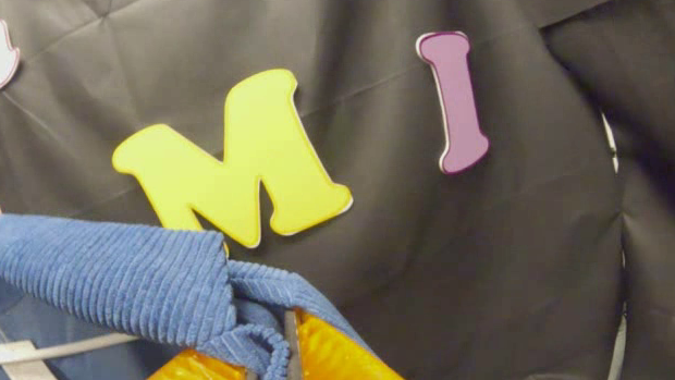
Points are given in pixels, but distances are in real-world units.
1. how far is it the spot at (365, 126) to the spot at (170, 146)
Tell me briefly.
It comes to 0.320 meters.
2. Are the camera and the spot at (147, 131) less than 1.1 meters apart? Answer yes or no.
yes
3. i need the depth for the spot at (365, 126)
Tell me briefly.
About 0.566 meters from the camera.
